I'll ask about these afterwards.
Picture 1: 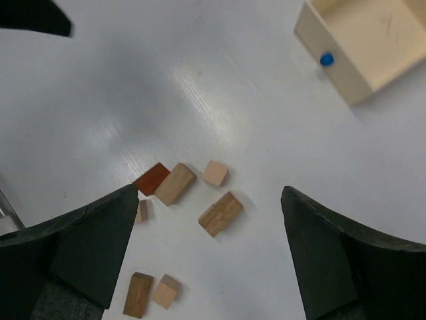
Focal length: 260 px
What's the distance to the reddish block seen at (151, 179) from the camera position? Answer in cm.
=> 38.6 cm
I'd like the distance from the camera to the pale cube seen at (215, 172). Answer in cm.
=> 37.6 cm
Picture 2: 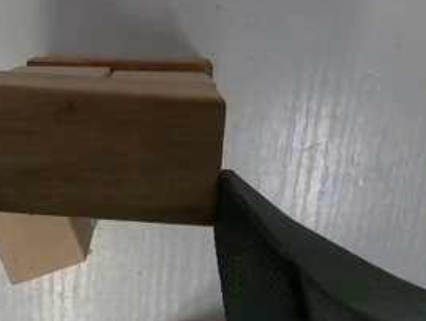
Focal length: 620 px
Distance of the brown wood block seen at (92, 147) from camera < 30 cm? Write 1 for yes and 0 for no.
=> 1
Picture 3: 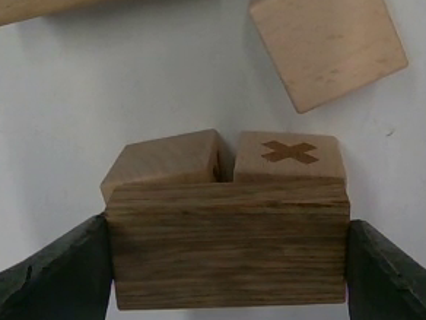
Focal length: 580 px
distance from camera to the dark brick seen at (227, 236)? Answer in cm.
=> 14.1 cm
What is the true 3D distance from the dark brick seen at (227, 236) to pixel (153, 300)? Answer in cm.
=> 2.7 cm
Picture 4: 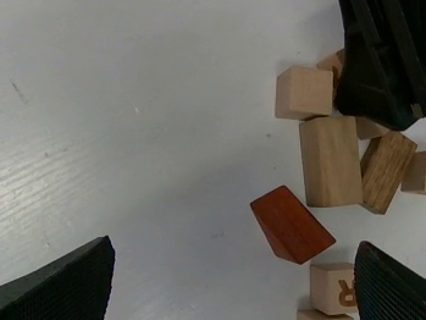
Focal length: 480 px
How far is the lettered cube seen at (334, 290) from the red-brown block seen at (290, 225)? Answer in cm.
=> 5.2 cm
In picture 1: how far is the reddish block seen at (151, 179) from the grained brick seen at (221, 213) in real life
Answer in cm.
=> 11.6 cm
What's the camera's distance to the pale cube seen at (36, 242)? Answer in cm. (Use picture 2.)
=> 21.8 cm
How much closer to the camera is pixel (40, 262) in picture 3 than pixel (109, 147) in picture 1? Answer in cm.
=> 30.6 cm
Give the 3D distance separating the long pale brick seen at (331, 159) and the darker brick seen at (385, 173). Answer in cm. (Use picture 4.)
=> 5.3 cm
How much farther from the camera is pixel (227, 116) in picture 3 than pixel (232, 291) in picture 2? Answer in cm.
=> 4.5 cm
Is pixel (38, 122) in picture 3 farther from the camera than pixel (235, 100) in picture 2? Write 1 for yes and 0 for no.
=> 0
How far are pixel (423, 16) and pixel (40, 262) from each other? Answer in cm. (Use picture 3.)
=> 12.0 cm
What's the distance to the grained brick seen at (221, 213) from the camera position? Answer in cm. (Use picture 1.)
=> 35.8 cm
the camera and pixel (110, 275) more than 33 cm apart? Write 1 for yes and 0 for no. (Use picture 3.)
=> 0
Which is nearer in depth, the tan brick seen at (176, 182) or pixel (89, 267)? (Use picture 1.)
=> Pixel (89, 267)
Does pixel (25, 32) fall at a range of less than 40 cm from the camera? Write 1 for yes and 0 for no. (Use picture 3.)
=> 1
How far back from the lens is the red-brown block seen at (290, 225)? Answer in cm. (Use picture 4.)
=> 30.9 cm
